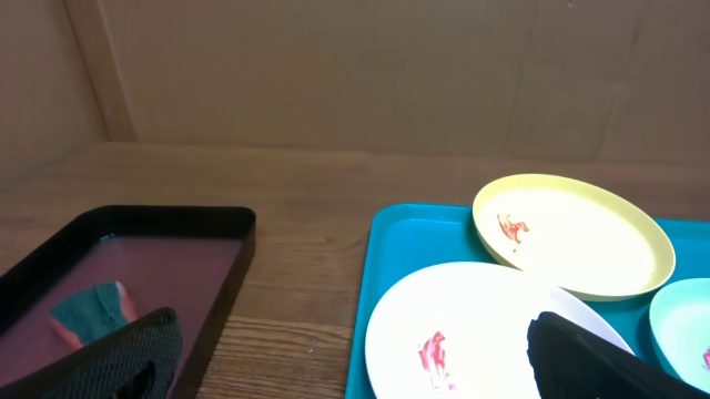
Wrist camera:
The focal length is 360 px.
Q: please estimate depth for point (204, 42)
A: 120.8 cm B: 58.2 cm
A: B: 58.2 cm
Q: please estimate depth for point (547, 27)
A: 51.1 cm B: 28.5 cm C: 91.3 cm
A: A: 51.1 cm
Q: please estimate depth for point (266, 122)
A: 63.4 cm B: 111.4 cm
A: A: 63.4 cm
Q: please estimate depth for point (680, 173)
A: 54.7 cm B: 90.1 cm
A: A: 54.7 cm
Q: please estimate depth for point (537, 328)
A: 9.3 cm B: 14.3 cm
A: A: 9.3 cm
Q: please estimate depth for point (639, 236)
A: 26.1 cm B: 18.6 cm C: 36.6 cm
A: C: 36.6 cm
